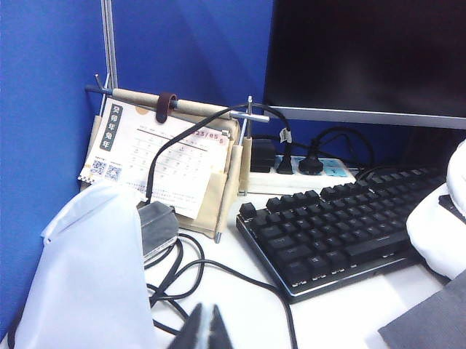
Q: Would moving the gripper 16 centimeters in its pointing direction leave it still before the black keyboard at 329,240?
1. No
2. Yes
A: 2
Q: Give the lateral move that would center the gripper on the black keyboard at 329,240.
1. left by 11 centimeters
2. right by 11 centimeters
A: 2
